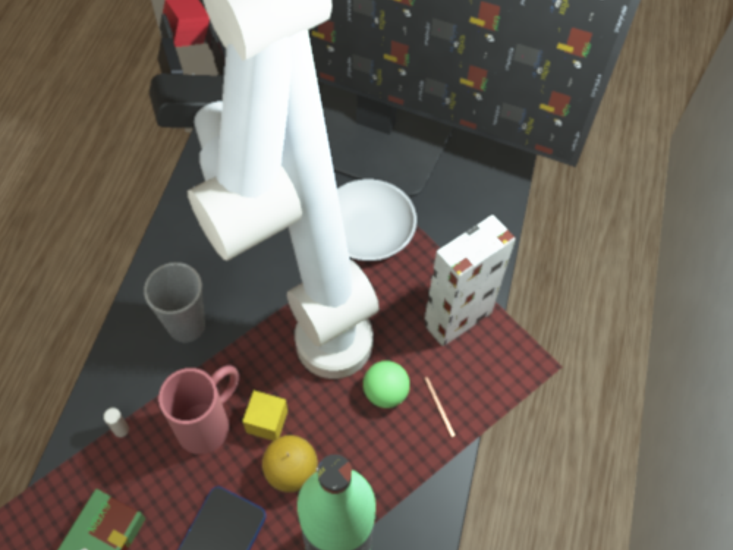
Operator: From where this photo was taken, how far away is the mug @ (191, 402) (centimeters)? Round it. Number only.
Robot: 107
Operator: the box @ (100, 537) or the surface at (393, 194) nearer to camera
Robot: box @ (100, 537)
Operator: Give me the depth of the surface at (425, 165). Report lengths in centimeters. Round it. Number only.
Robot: 126
